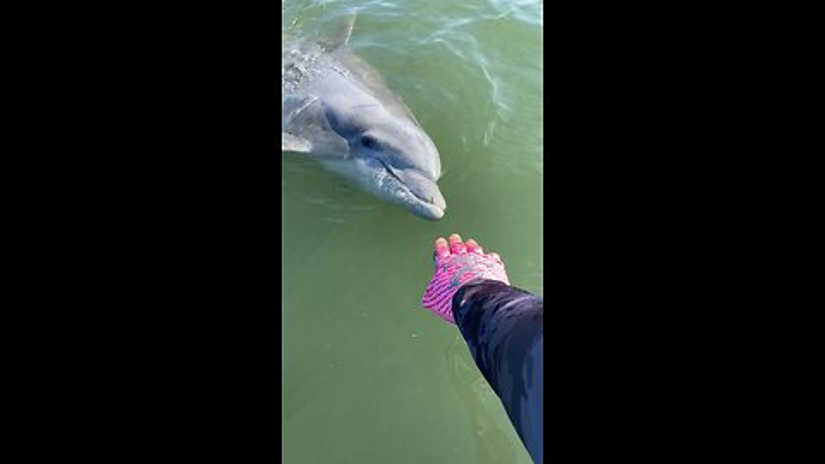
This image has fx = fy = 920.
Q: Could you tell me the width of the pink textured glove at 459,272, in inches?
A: The pink textured glove at 459,272 is roughly 4.3 in across.
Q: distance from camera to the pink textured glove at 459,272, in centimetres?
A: The distance between the lens and the pink textured glove at 459,272 is 123.8 cm.
